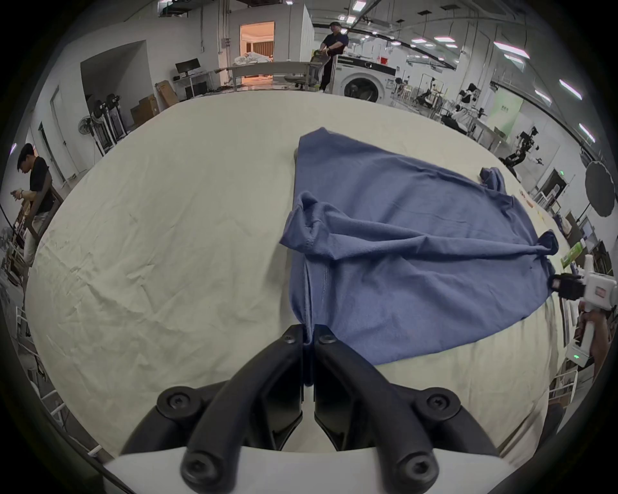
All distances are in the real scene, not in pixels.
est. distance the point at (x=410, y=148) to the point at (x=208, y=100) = 84.3 centimetres
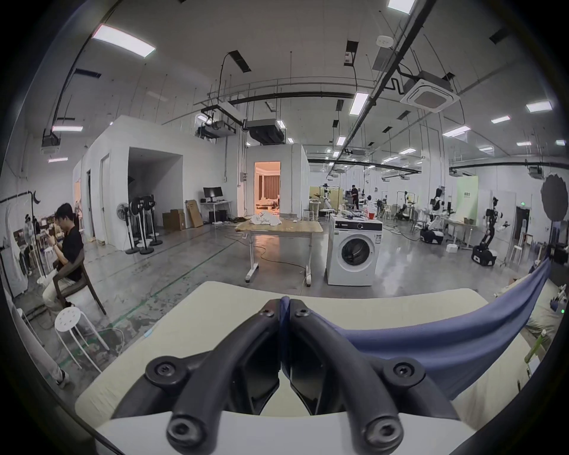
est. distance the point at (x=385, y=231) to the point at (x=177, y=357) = 591.1 centimetres
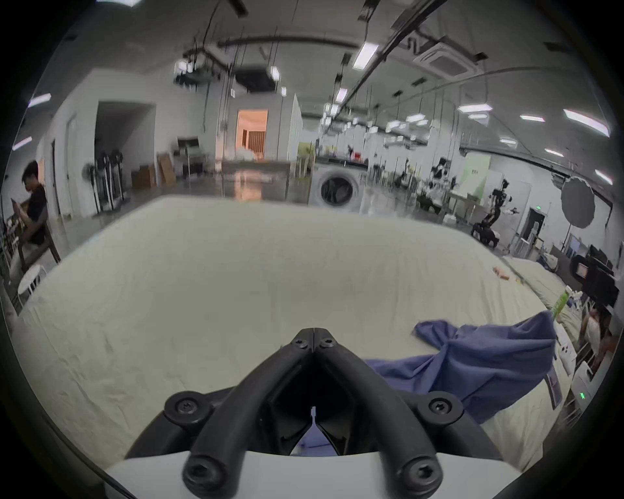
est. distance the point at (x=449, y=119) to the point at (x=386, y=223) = 738.7 centimetres
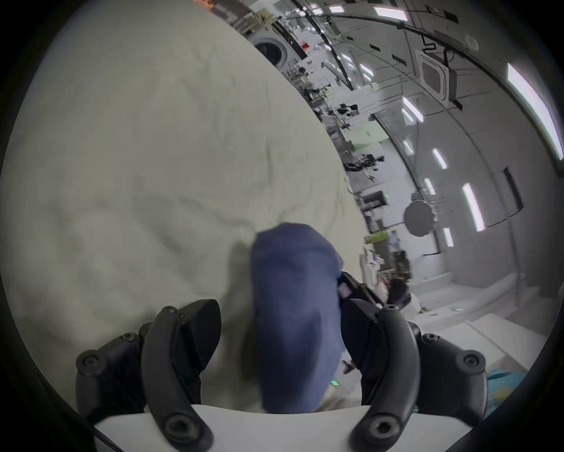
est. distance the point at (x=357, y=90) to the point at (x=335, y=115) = 297.0 centimetres
